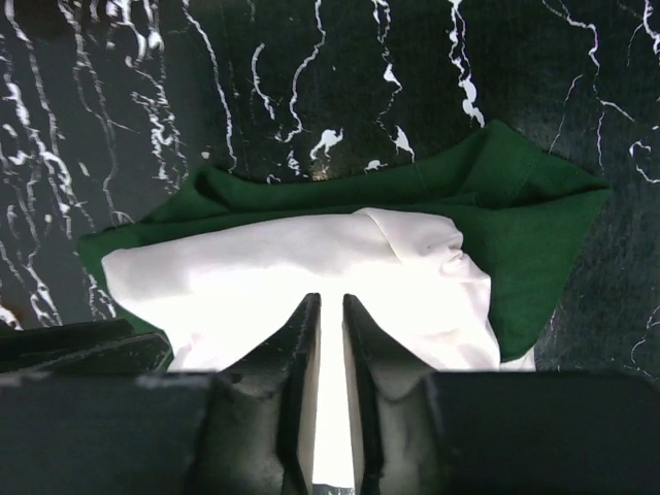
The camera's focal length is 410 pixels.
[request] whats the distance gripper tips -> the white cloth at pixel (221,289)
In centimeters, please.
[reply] around 8.8 cm
